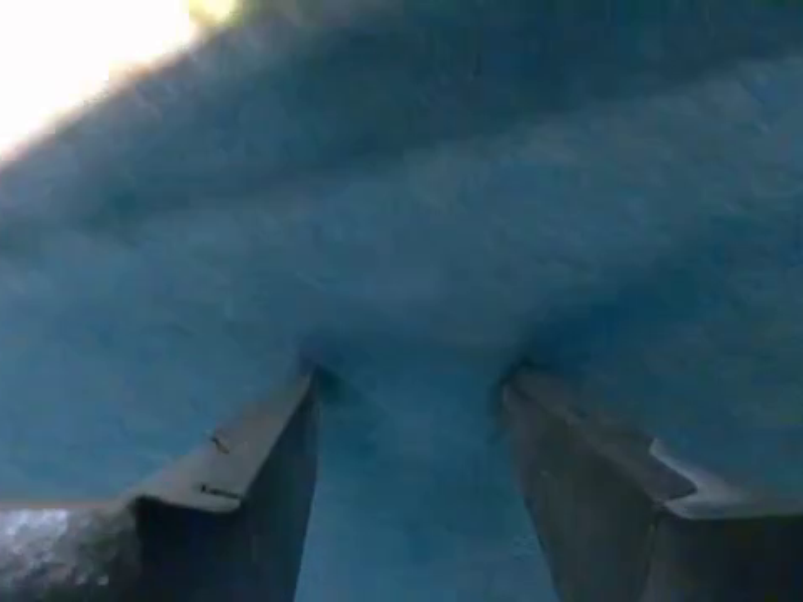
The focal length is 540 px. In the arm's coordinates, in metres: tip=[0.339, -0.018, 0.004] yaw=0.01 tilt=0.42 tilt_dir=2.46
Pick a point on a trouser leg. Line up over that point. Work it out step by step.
Trouser leg: at (410, 437)
Going straight down, the gripper lands at: (426, 390)
Offset right in the picture ≈ -0.004 m
Offset up in the picture ≈ -0.012 m
Picture right, in the arm's axes = (cos(yaw), sin(yaw)) = (cos(0.01), sin(0.01)) = (1.000, 0.010)
Picture up, in the arm's axes = (-sin(yaw), cos(yaw)) = (-0.010, 1.000)
Move = offset right · picture right + offset up · picture up = -0.004 · (1.000, 0.010) + (-0.012) · (-0.010, 1.000) = (-0.004, -0.012) m
Goal = tip + move = (0.339, -0.018) + (-0.004, -0.012) = (0.335, -0.030) m
Distance to move = √((-0.004)² + (-0.012)²) = 0.013 m
Lined up before the move (within 0.02 m)? 0.013 < 0.02, so yes
